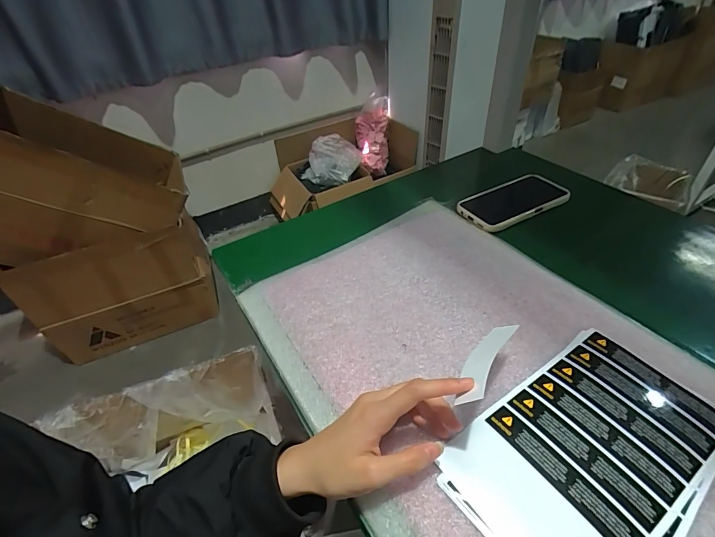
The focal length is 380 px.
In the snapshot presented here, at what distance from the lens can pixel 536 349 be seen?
0.380 meters

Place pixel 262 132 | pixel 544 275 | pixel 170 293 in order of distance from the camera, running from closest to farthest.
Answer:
pixel 544 275, pixel 170 293, pixel 262 132

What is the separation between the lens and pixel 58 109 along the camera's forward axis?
4.040 feet

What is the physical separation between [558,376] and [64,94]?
1.616 metres

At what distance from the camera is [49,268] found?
45.34 inches

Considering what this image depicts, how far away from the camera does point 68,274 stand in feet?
3.862

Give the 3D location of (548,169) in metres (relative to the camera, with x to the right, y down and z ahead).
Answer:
(0.333, -0.172, 0.655)

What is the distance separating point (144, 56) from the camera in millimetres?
1270

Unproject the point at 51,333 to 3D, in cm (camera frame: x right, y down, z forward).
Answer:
(-101.9, 21.8, 125.2)

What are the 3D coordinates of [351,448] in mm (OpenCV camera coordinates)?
(-5, 132, 276)

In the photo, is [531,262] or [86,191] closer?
[531,262]

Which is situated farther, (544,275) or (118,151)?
(118,151)

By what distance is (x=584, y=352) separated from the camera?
37.0 cm

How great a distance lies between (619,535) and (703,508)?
72mm

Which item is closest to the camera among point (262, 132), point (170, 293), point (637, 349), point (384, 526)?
point (384, 526)

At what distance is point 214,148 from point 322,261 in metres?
1.401

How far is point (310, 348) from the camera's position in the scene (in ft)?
1.283

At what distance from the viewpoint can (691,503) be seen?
270mm

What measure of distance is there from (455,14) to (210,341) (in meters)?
1.530

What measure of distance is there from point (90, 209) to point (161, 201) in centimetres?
19.2

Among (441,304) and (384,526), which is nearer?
(384,526)

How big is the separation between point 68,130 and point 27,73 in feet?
0.626

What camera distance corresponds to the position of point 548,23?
7.210ft
